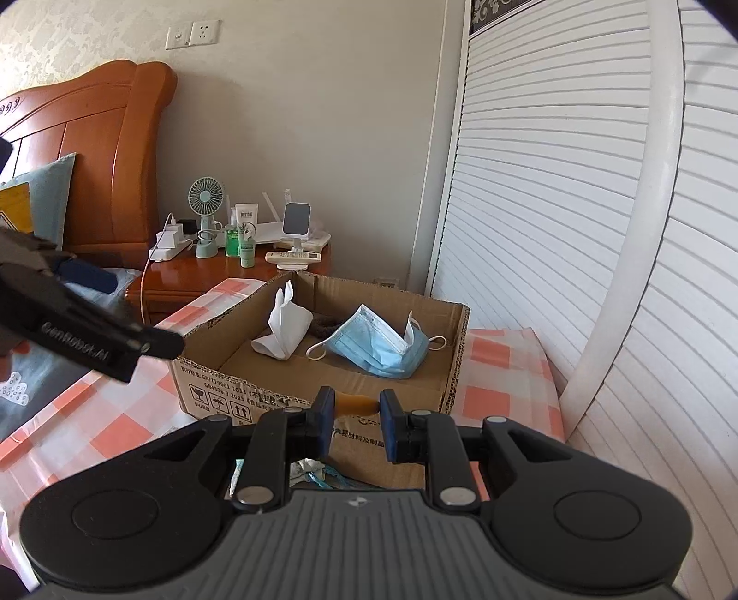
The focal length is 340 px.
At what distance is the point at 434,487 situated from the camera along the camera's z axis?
60 millimetres

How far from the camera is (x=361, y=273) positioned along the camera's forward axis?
1.16 metres

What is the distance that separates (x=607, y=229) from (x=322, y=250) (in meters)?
0.74

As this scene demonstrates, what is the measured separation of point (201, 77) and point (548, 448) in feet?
3.80

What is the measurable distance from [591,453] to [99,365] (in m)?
0.47

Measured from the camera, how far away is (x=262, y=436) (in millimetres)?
79

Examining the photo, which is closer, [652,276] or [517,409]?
[652,276]

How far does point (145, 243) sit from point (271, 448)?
948 millimetres

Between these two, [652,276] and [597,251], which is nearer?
[652,276]

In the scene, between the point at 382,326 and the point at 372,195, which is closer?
the point at 382,326

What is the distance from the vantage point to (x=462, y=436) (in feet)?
0.29

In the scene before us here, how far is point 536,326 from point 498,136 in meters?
0.43

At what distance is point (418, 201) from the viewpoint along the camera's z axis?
3.419 ft

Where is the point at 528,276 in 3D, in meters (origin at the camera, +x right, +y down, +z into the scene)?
(0.307, -0.072, 0.563)

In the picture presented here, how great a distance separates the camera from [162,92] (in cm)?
69.5

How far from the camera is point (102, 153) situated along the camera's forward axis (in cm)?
69.6

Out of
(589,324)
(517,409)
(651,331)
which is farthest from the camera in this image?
(589,324)

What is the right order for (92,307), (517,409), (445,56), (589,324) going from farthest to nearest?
(445,56) > (589,324) > (517,409) > (92,307)

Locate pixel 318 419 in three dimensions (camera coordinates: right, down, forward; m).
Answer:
(-0.012, 0.030, 0.098)

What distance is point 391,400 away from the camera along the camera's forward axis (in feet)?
0.39

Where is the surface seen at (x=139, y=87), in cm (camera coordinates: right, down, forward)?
(-62.3, -65.5, 66.7)

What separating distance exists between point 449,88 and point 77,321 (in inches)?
42.70

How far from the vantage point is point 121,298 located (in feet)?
2.25
